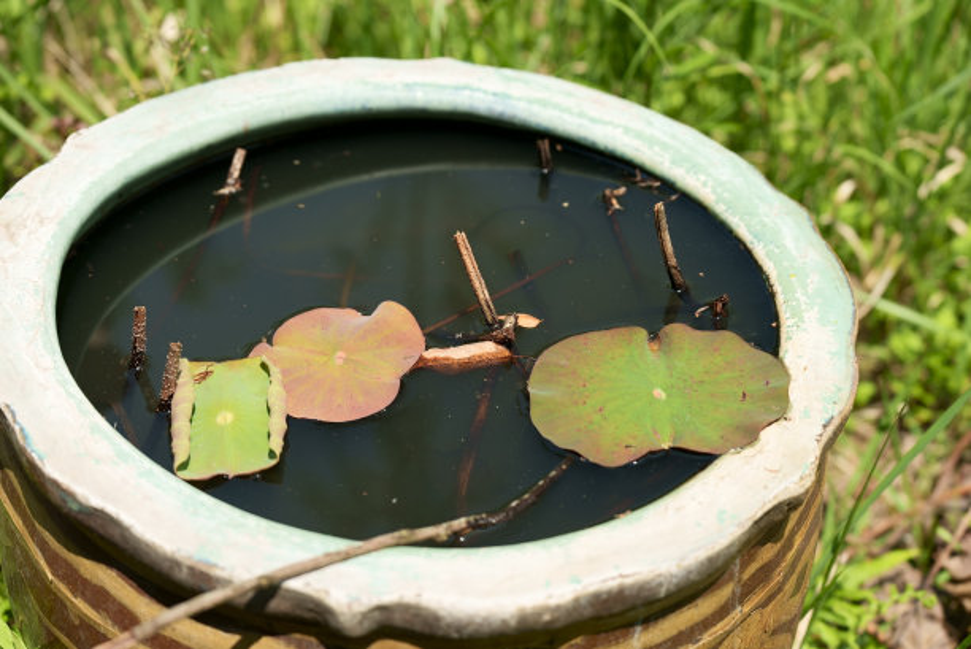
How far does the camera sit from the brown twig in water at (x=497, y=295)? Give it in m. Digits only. 1.004
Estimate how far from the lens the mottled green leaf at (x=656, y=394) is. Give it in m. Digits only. 0.918
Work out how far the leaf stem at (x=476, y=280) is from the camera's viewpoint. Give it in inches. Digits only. 37.4
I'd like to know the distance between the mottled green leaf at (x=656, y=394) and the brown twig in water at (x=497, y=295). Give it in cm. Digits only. 13.3
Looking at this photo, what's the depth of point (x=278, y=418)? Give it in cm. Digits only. 88.8
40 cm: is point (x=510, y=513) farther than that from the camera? Yes
